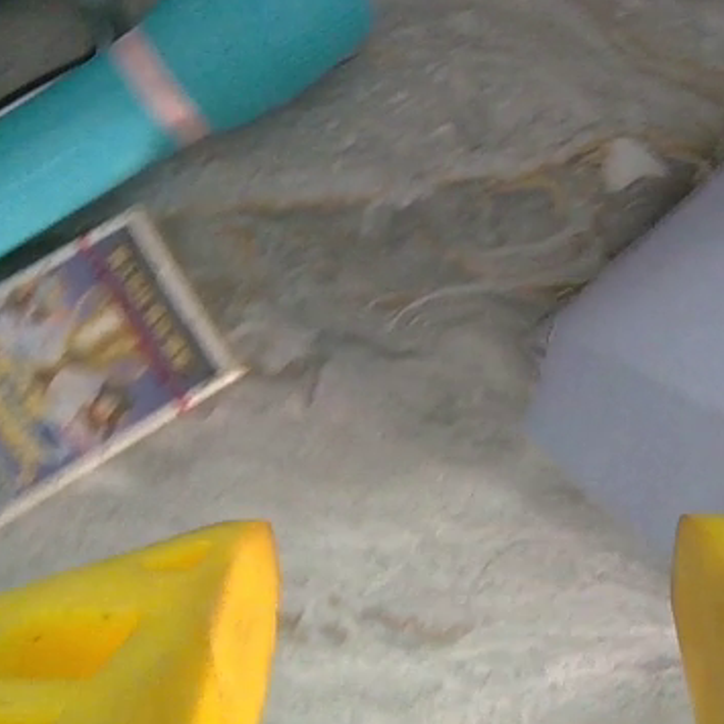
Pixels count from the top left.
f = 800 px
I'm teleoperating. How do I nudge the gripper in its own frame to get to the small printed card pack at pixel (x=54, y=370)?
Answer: 4.8 inches left, 2.2 inches down and 4.9 inches forward
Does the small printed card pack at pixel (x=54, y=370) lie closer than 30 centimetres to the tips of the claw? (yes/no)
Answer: yes
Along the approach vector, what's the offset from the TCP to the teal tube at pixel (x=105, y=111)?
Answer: roughly 5.9 inches
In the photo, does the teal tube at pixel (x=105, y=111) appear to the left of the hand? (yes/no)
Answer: yes
